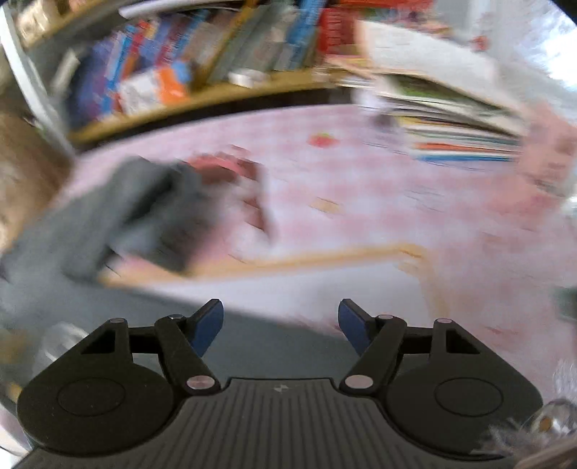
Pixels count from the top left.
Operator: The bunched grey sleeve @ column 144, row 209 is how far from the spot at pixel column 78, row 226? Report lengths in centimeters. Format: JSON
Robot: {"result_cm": 16.6}
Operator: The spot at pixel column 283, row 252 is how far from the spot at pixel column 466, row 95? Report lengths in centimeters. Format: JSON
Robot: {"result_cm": 33.4}
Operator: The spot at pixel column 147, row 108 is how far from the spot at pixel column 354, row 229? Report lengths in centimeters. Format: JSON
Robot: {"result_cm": 47.7}
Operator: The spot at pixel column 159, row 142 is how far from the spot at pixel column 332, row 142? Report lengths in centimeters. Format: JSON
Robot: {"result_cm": 32.0}
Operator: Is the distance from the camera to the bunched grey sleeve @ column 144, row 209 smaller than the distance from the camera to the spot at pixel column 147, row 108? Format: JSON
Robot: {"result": true}
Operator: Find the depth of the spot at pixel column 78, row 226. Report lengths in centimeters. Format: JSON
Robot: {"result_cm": 33.1}
